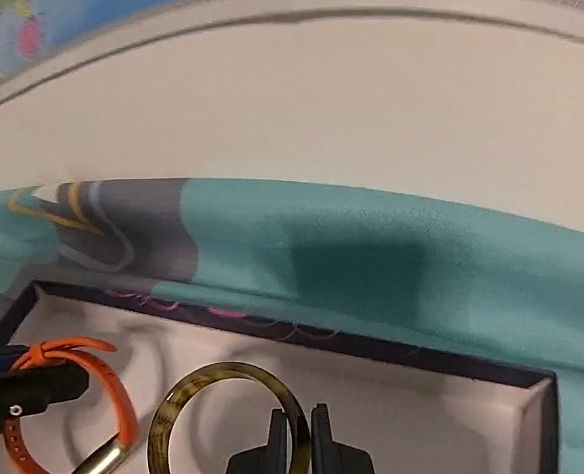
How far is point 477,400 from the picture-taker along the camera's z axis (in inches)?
5.44

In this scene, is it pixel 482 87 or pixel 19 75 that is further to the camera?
pixel 19 75

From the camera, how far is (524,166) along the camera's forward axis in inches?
6.31

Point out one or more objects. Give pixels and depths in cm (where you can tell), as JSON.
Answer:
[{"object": "tortoiseshell bangle", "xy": [166, 424]}, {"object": "orange watch", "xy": [120, 403], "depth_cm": 13.3}]

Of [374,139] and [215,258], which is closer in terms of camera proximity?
[374,139]

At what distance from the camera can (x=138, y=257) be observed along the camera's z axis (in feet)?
0.954

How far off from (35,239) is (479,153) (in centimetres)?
39.2

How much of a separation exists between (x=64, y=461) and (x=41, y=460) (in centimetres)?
1.8

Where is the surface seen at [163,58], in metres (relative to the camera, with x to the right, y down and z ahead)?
(-0.071, -0.106, 0.199)

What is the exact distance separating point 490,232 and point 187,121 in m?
0.178

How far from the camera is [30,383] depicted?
12.1 centimetres

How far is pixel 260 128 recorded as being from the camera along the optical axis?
0.685ft

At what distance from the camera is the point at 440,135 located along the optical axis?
172 millimetres

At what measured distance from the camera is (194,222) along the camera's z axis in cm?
23.9

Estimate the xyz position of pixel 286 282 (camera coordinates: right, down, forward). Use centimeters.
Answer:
(-0.3, 2.8, 23.5)

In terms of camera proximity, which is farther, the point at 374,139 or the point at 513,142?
the point at 374,139

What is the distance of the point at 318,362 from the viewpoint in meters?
0.160

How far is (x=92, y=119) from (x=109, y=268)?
131 mm
